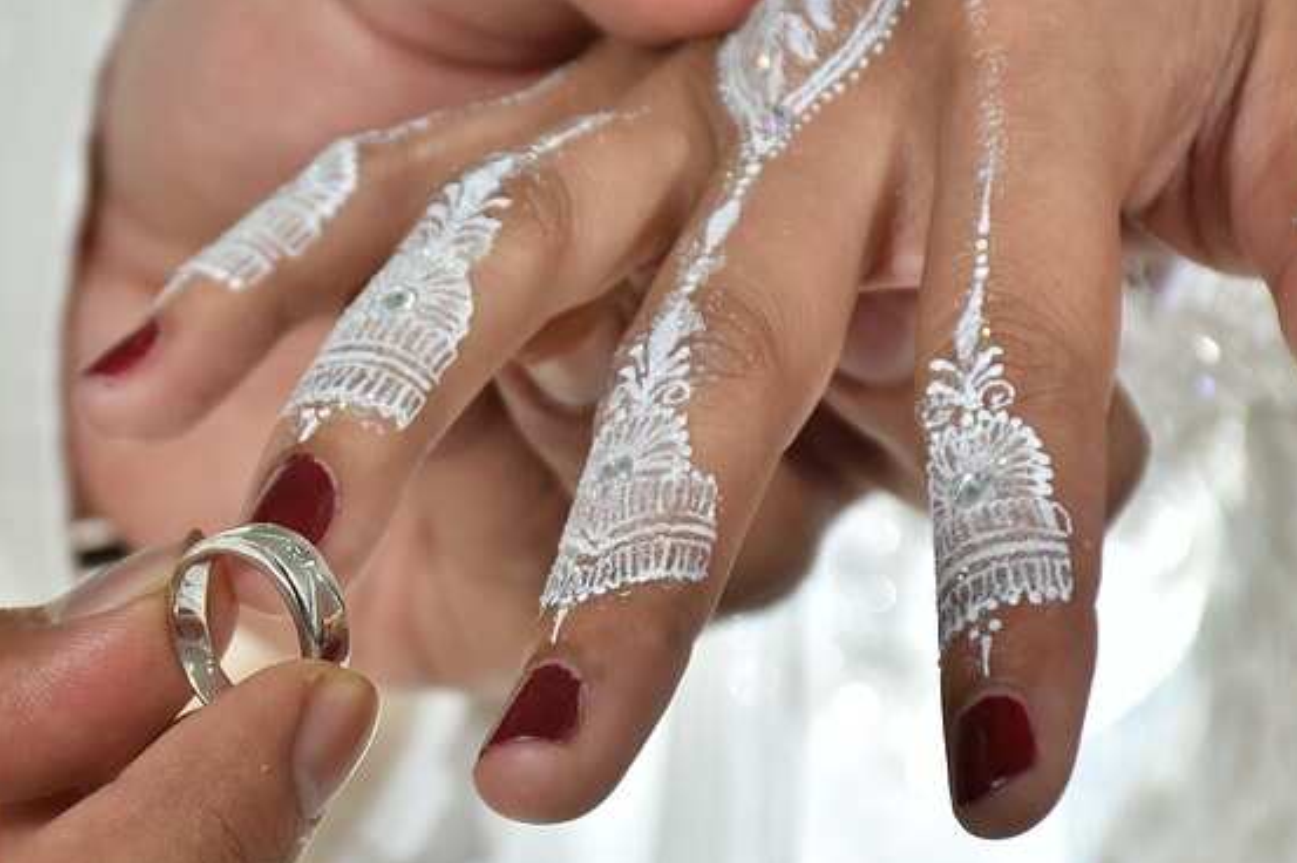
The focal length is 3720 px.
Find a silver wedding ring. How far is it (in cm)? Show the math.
Position in the image: (282, 573)
Edges: (170, 620), (338, 582)
Apparent span = sqrt((338 - 170)^2 + (620 - 582)^2) = 172 px
Physical span ≈ 1.9 cm
Distance = focal length * physical span / apparent span = 3720 * 1.9 / 172 = 41.1 cm
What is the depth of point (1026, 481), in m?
0.435
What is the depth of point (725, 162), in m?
0.485
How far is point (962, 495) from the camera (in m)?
0.438
